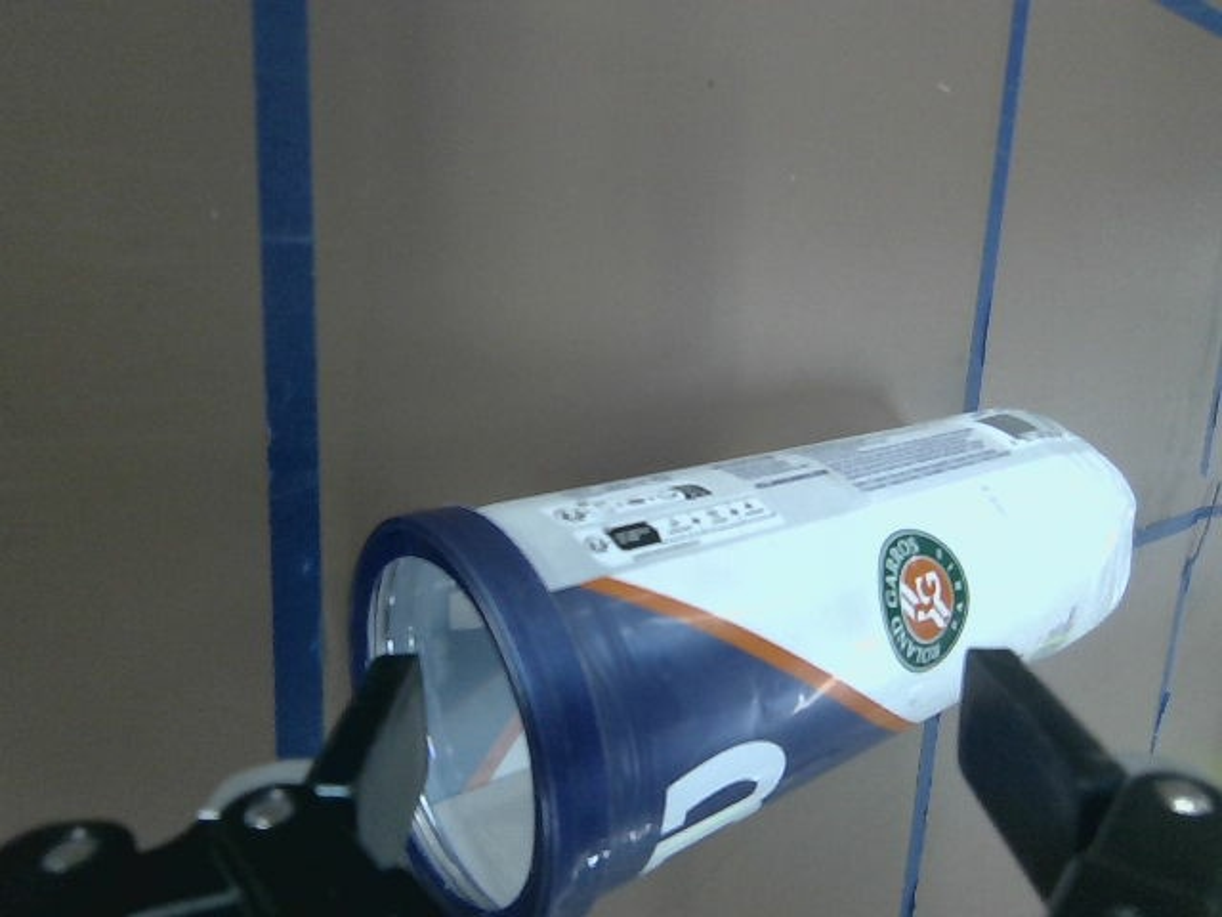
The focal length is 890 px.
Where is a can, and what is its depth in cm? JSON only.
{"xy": [655, 650], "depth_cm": 14.9}
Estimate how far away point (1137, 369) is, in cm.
41.0
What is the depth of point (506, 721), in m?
0.183
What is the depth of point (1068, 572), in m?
0.228
